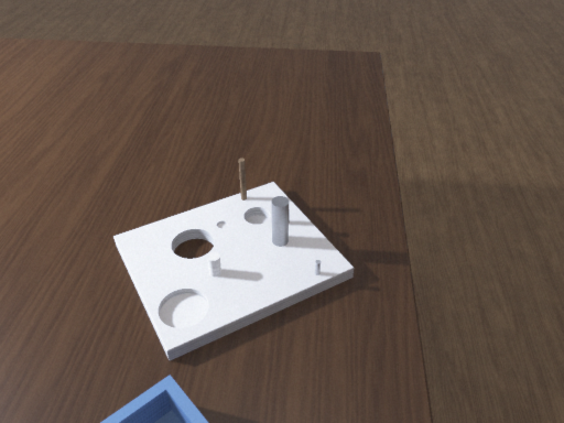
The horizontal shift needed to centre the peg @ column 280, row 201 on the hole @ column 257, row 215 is 45 millimetres.
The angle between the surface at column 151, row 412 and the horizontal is 90°.
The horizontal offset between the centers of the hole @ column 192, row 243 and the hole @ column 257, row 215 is 74 millimetres.
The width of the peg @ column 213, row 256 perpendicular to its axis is 11 millimetres.
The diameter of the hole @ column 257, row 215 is 28 millimetres.
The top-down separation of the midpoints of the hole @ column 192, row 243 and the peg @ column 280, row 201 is 85 millimetres.
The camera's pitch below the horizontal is 40°.
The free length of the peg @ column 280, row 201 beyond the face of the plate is 50 millimetres.
